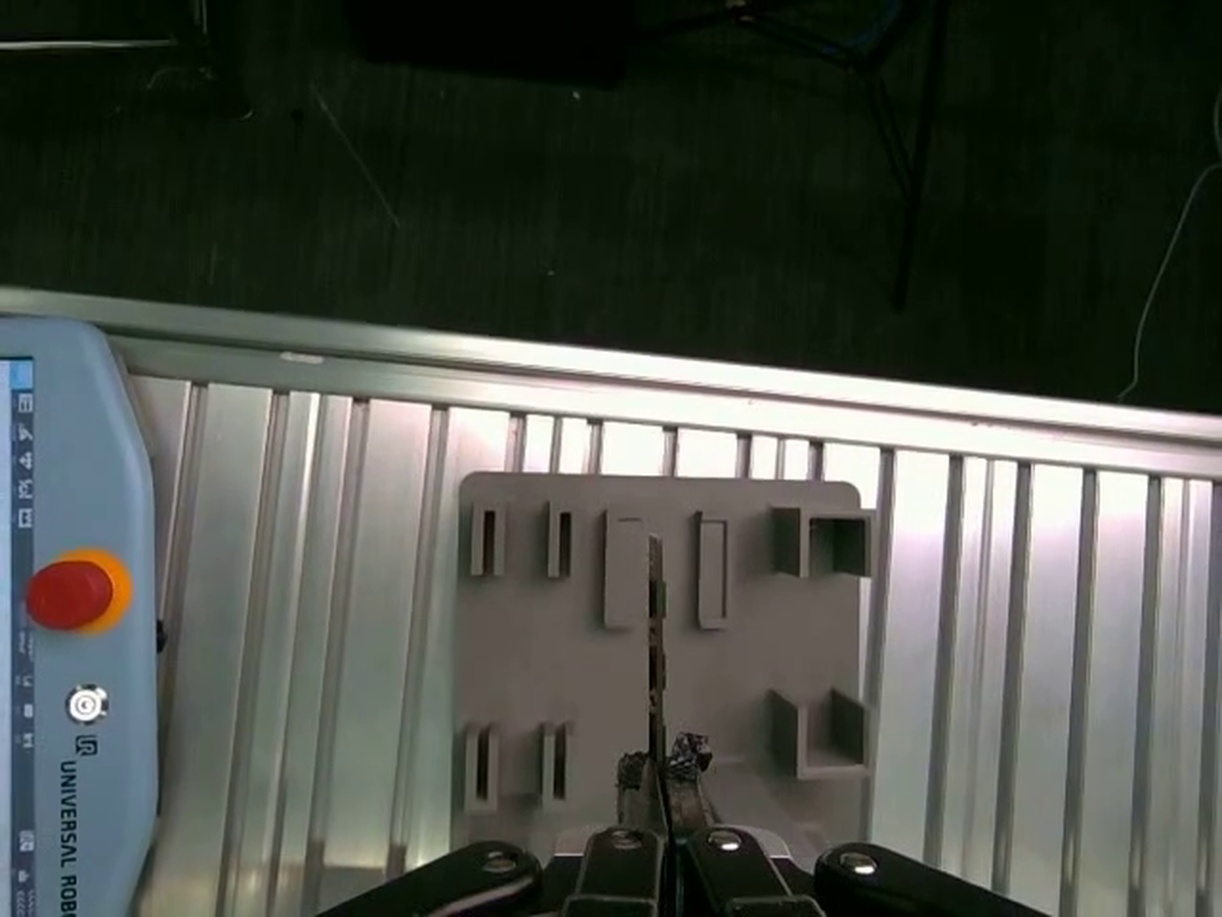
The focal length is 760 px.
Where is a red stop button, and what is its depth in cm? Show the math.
Location: (69, 593)
Endpoints: (70, 560), (70, 629)
Apparent size = 629 − 560 = 69 px
True size ≈ 2.9 cm
Depth = focal length × true size ÷ apparent size = 760 × 2.9 ÷ 69 = 31.9 cm
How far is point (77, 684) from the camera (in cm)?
32.6
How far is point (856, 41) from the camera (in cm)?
117.8
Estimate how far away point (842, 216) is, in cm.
124.8
